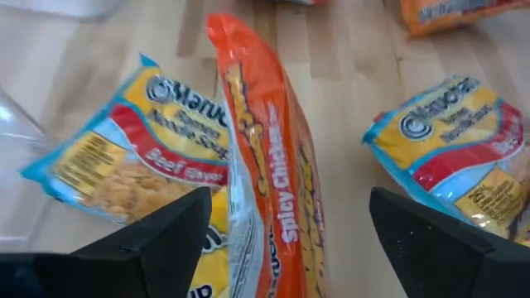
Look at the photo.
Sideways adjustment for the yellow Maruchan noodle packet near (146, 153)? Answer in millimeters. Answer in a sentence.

The side offset from the fingertips to the yellow Maruchan noodle packet near (146, 153) works out to 95 millimeters to the left.

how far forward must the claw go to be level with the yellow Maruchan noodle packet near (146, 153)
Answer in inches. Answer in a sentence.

Moving straight along its axis, the tool tip reaches the level of the yellow Maruchan noodle packet near (146, 153) after 3.0 inches.

